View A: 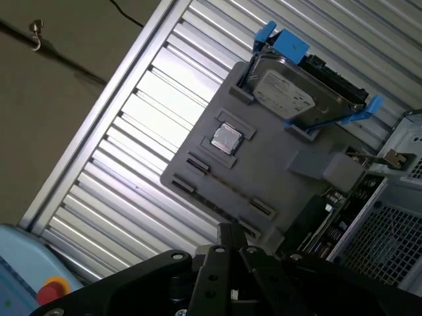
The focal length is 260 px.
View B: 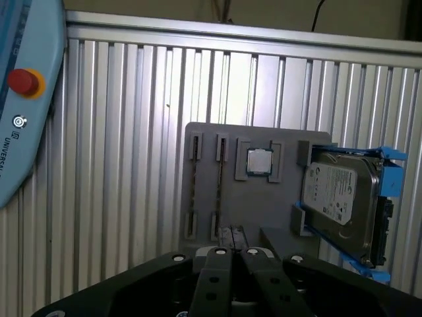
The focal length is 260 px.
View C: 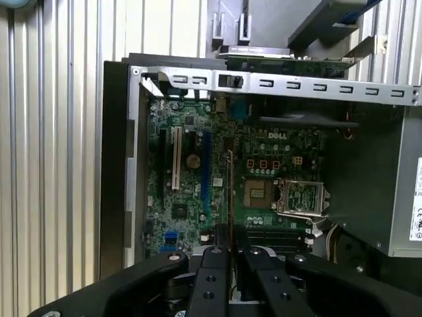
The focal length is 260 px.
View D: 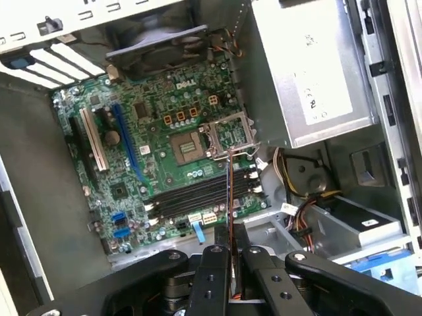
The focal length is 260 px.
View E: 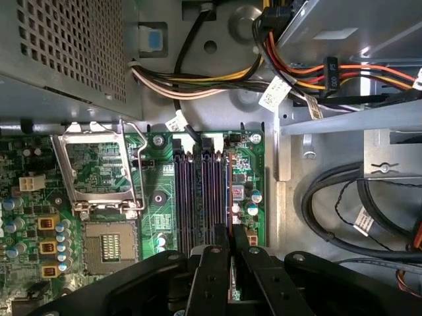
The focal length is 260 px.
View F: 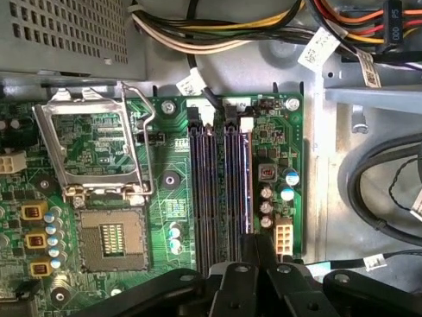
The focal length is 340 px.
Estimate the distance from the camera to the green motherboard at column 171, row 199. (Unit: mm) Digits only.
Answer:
209
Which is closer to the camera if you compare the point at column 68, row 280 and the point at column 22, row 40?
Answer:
point at column 22, row 40
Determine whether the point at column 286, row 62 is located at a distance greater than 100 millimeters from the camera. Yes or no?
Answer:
yes
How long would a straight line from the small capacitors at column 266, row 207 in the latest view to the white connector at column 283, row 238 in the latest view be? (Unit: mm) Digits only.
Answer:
23
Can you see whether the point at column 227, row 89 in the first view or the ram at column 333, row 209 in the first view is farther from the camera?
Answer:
point at column 227, row 89 in the first view
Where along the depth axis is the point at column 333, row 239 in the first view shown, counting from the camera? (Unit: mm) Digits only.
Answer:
340
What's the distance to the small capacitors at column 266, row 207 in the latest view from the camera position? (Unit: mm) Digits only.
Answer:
196
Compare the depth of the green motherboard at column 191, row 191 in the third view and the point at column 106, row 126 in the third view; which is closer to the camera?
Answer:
point at column 106, row 126 in the third view
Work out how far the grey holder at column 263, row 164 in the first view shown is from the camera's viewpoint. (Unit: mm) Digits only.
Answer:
366
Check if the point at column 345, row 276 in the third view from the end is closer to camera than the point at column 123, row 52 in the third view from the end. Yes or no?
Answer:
yes
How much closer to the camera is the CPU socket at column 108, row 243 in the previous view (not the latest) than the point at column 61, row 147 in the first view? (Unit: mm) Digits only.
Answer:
965
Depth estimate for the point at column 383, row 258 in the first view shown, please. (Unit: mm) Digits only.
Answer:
254
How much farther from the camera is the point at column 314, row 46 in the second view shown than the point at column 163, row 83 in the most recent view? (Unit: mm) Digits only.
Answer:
159
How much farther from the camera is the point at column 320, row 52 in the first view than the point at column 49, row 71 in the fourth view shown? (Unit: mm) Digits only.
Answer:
74
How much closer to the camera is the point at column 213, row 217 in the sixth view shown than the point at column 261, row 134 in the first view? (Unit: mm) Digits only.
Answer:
159
